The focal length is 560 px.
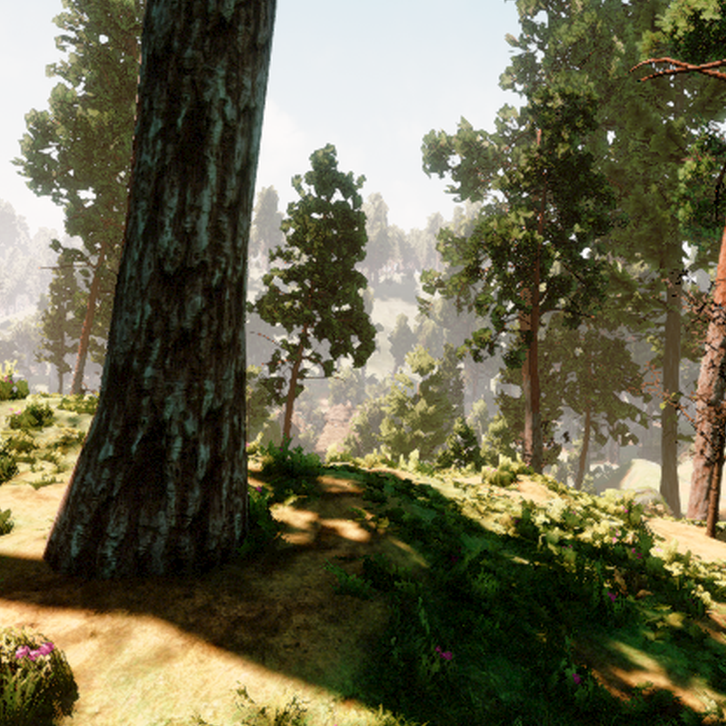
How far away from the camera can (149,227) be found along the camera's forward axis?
4.37 metres

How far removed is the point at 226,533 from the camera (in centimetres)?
475

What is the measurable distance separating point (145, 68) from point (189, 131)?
2.34 ft

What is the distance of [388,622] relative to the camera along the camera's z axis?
4.37 m

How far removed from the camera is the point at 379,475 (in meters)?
8.32

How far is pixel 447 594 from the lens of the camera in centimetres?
509

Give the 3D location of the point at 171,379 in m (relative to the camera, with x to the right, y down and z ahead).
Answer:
(-1.45, 0.11, 4.38)

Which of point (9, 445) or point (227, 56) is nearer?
point (227, 56)

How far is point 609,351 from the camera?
5566 cm

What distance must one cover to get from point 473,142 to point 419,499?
4859 centimetres

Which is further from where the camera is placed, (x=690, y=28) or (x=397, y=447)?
(x=397, y=447)

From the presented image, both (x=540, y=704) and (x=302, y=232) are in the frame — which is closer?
(x=540, y=704)

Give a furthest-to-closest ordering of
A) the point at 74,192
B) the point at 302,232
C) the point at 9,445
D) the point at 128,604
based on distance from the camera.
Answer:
1. the point at 74,192
2. the point at 302,232
3. the point at 9,445
4. the point at 128,604

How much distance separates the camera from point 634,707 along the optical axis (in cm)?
423

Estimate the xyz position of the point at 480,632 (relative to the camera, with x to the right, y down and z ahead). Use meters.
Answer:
(0.96, 2.15, 4.59)

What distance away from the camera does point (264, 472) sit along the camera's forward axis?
7054mm

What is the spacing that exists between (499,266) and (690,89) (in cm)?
4144

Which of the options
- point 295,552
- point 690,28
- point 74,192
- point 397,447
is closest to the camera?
point 295,552

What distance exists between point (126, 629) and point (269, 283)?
97.7ft

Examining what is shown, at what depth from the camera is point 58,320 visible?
214ft

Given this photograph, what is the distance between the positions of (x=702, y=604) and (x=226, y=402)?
17.9 feet

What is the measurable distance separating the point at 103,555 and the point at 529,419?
50.0 meters

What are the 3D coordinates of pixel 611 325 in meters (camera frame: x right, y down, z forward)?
(25.53, -3.94, 55.70)
